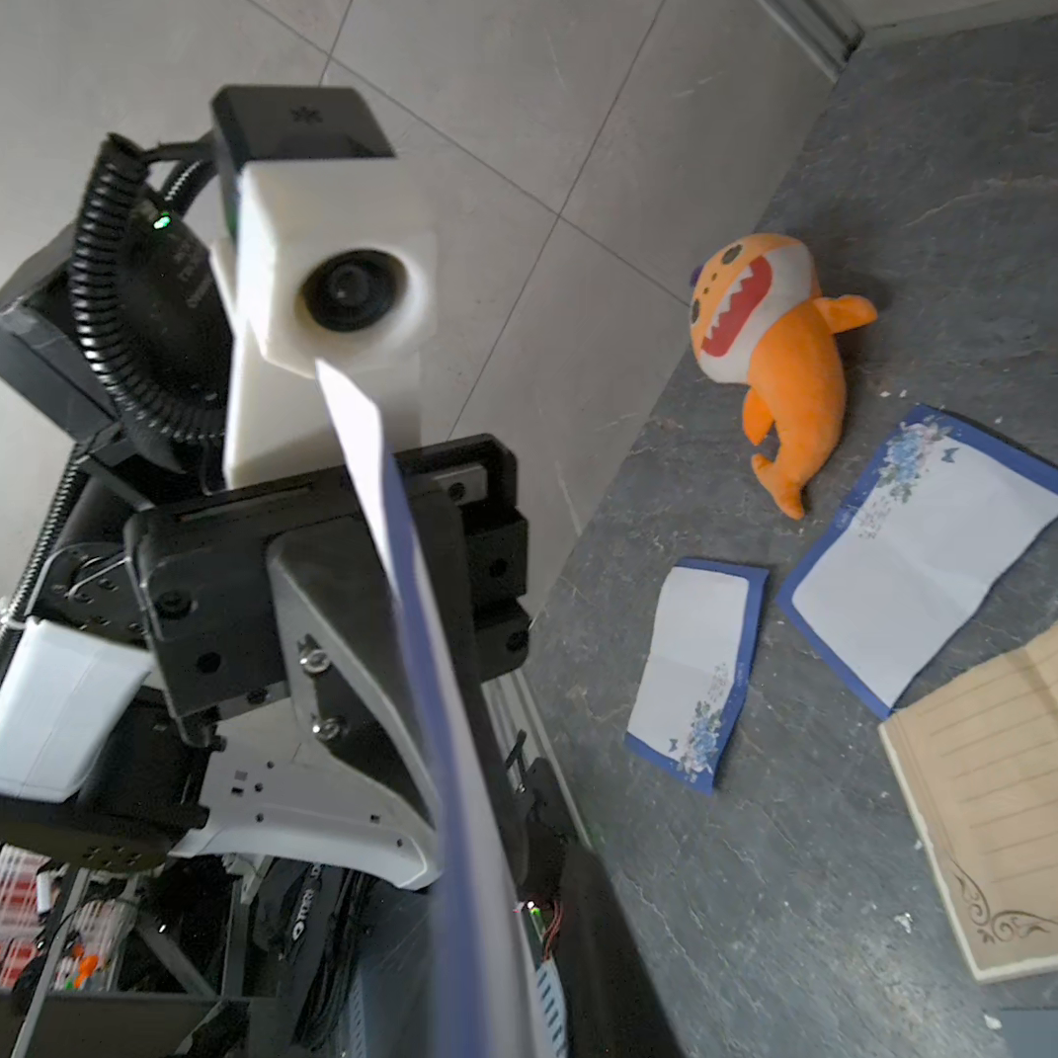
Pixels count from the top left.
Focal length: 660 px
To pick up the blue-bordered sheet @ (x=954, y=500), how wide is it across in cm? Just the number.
11.3
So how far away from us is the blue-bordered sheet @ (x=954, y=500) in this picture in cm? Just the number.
42.1
